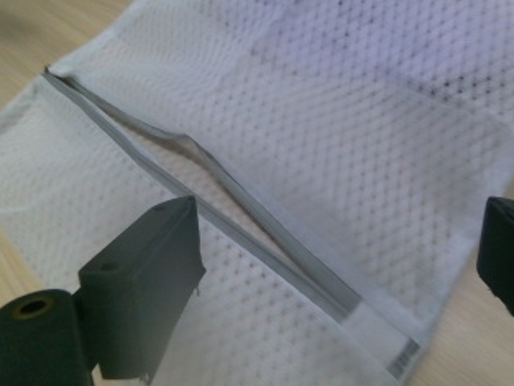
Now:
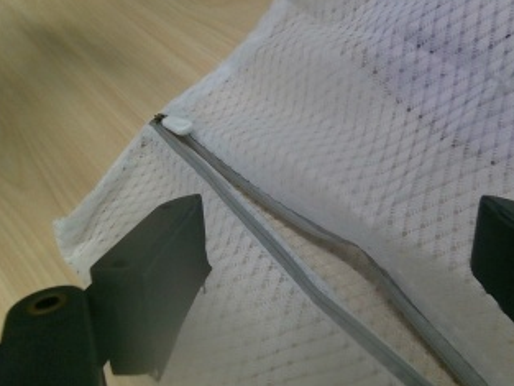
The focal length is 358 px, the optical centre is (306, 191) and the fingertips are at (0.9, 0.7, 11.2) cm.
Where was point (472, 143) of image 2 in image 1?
[267, 52]
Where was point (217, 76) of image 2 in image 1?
[102, 38]
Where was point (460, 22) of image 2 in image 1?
out of view
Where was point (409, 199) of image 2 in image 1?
[218, 93]
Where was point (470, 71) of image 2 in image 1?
[265, 2]
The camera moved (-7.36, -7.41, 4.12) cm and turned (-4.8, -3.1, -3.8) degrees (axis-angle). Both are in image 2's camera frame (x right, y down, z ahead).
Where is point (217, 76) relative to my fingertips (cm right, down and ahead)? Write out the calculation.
In image 1: (102, 38)
Lens distortion: small
With the camera's turn undone = (102, 38) rotated by (4.8, 3.1, 3.8) degrees = (131, -7)
Shift in x = 131 − 217 = -86 px
Pixels from centre = 131 − 306 = -175 px
Depth = (focal length × move right − pixels from centre × move ahead) / shift = (358 × (-7.36) − (-175) × 4.12) / (-86) = (-2634.88 − (-721)) / (-86) = -1913.88 / (-86) = 22.3 cm
Right of the camera = (x − centre x) × depth / focal length = (217 − 306) × 22.3 / 358 = -5.5 cm
Down from the camera = (y − centre y) × depth / focal length = (76 − 191) × 22.3 / 358 = -7.2 cm
Offset = (right, down, depth) − fingertips = (-5.5, -7.2, 22.3) − (0.9, 0.7, 11.2) = (-6.4, -7.9, 11.1) cm
Between the fingers? no
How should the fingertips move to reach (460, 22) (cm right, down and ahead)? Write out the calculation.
In image 1: out of view, so can't triangulate
Estimated depth ≈ 17.2 cm
Right of the camera = (x − centre x) × depth / focal length = (460 − 306) × 17.2 / 358 = 7.4 cm
Down from the camera = (y − centre y) × depth / focal length = (22 − 191) × 17.2 / 358 = -8.1 cm
Offset = (right, down, depth) − fingertips = (7.4, -8.1, 17.2) − (0.9, 0.7, 11.2) = (6.5, -8.8, 6.0) cm
Between the fingers? no
